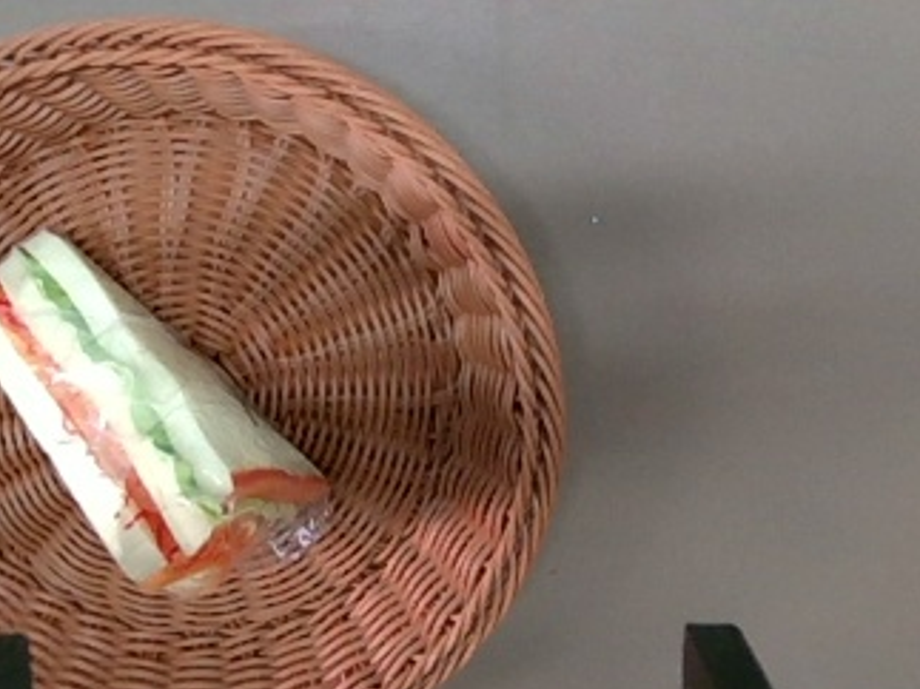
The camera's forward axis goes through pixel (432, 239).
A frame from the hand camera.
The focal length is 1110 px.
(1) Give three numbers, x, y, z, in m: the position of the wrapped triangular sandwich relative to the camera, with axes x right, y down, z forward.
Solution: (-0.094, 0.058, 0.357)
